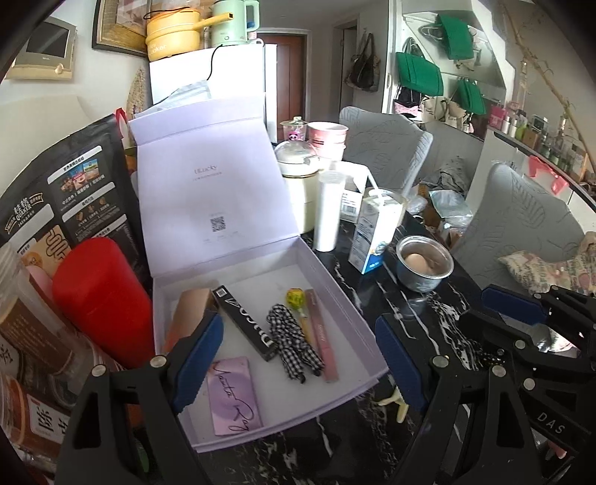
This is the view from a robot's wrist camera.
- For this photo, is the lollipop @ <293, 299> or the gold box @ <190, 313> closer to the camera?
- the gold box
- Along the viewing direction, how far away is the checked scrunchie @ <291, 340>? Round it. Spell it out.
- ten inches
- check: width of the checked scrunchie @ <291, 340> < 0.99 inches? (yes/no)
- no
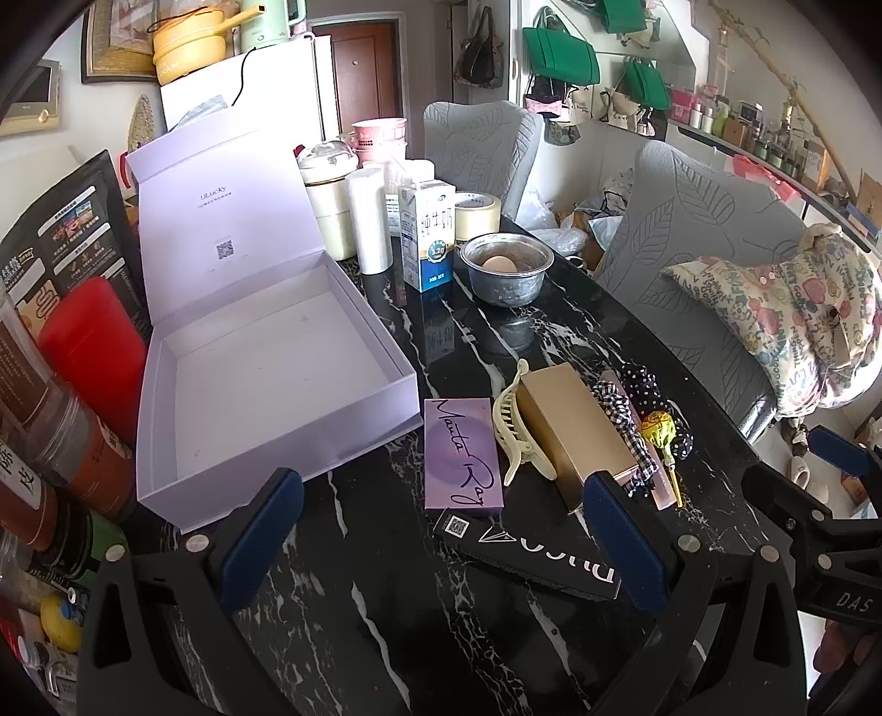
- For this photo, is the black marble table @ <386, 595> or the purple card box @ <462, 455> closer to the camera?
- the black marble table
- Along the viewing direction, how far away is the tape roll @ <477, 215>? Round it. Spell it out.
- eighteen inches
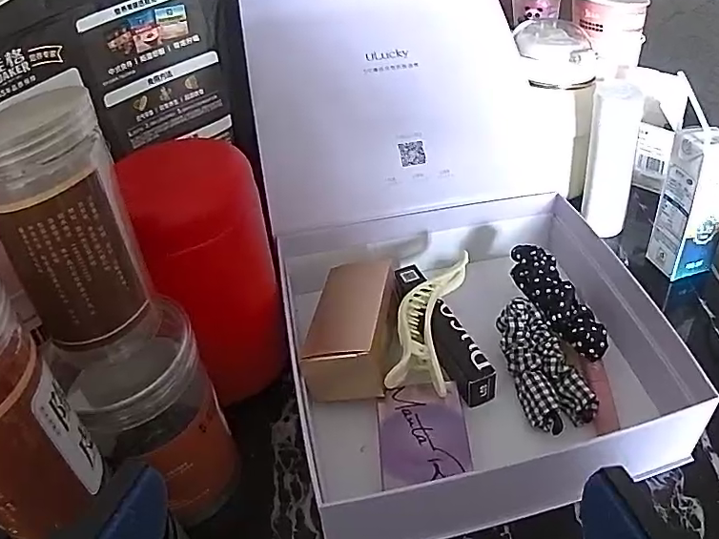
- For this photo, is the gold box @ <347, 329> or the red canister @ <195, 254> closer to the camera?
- the red canister
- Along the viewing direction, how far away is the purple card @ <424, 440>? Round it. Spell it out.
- thirteen inches
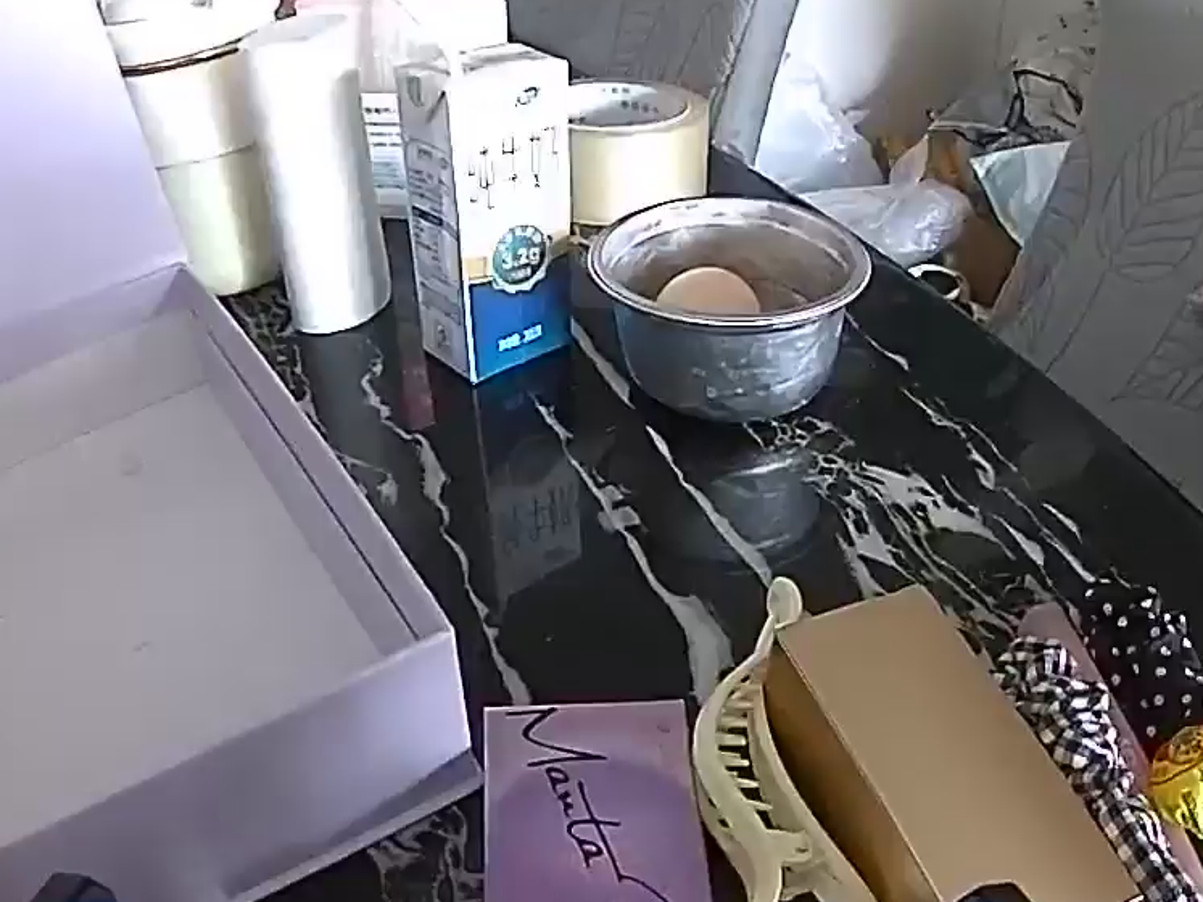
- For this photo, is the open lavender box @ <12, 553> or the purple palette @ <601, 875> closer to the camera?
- the purple palette
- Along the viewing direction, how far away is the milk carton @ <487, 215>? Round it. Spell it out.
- thirteen inches
